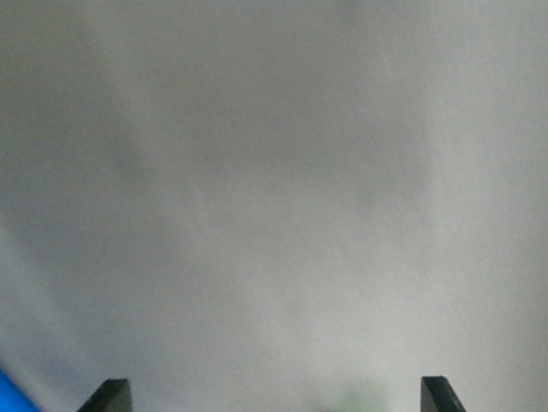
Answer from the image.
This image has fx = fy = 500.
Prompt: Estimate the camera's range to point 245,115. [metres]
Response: From the viewpoint of this photo, point 245,115 is 0.240 m away.

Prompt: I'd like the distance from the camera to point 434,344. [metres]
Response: Relative to the camera, point 434,344 sits at a depth of 0.316 m.

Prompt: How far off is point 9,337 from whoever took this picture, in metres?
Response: The z-distance from the camera to point 9,337 is 0.395 m.

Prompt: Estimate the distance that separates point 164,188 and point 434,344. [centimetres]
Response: The segment joining point 164,188 and point 434,344 has a length of 19.8 cm.

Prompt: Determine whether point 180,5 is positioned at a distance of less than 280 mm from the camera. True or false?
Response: True

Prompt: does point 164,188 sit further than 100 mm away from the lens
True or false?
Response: True

